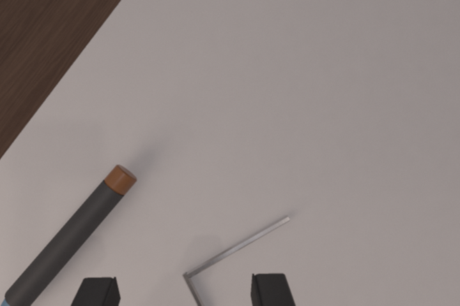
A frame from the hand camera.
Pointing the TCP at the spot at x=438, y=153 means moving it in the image up.
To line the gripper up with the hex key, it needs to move 0.9 in to the right.
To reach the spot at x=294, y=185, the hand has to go right.
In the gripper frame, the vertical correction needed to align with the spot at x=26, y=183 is 0.1 in up.
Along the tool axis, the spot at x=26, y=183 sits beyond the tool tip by 3.3 in.
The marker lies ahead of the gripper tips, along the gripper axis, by 1.9 in.
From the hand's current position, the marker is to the left.
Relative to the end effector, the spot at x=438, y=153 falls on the right.
